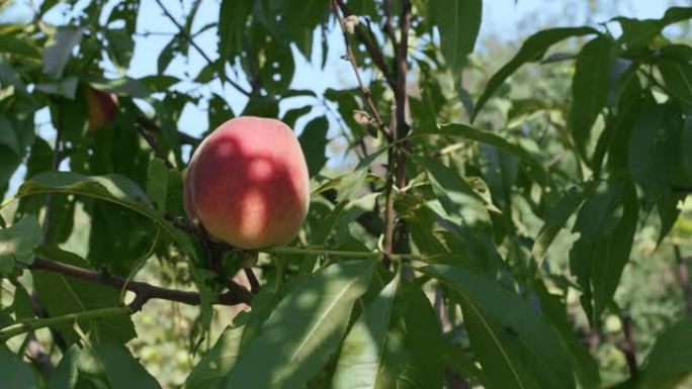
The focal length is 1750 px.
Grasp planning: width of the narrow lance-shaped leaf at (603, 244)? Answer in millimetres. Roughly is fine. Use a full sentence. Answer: A gripper closing on the narrow lance-shaped leaf at (603, 244) needs an opening of about 38 mm.
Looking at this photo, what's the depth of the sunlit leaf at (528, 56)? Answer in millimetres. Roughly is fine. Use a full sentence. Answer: The sunlit leaf at (528, 56) lies at roughly 1118 mm from the camera.
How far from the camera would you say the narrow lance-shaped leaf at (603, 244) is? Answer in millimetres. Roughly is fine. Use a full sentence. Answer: The image puts the narrow lance-shaped leaf at (603, 244) at a depth of 1125 mm.
